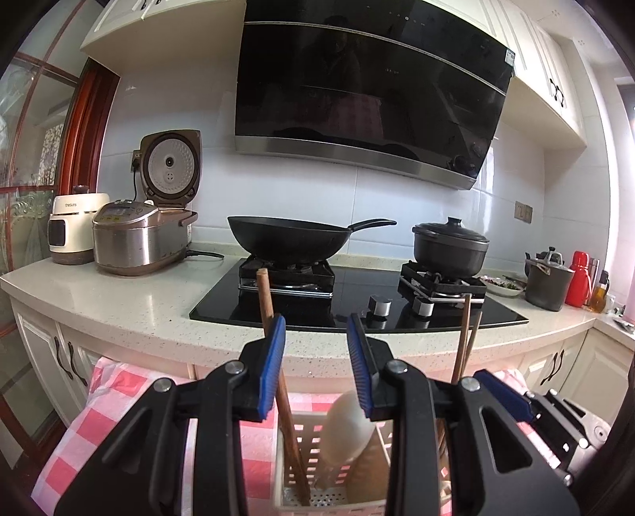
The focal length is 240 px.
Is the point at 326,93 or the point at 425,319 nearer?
the point at 425,319

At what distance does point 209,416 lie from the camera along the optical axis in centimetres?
5.3

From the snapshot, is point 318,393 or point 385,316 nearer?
point 318,393

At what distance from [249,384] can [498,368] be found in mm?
576

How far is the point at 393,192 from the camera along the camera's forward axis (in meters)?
0.89

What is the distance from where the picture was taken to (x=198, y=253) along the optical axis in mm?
732

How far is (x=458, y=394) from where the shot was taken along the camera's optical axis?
6.3 cm

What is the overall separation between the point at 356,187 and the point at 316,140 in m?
0.24

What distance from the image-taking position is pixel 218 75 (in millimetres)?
711

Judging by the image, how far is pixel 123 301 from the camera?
373 millimetres

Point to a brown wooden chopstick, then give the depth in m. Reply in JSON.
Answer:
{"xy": [265, 297], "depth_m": 0.130}

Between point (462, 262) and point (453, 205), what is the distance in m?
0.49

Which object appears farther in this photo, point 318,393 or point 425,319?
point 425,319

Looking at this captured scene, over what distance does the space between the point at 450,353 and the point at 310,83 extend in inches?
29.85

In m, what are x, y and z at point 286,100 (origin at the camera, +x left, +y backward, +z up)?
(0.089, -0.618, 0.482)

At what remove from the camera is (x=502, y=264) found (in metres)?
1.02

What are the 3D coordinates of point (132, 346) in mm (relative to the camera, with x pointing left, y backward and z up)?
(300, -299, -139)

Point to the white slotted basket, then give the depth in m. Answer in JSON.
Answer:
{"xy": [302, 433], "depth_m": 0.160}

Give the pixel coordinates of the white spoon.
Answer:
(349, 429)

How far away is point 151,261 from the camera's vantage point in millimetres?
530
